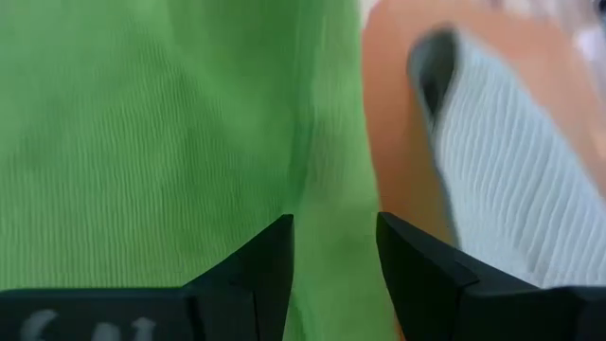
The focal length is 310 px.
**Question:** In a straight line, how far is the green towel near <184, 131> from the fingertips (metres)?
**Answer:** approx. 0.103m

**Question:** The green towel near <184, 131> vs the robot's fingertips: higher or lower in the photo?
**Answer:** higher

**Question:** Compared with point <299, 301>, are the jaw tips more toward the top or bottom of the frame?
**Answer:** top

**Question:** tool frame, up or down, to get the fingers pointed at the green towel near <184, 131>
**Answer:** up

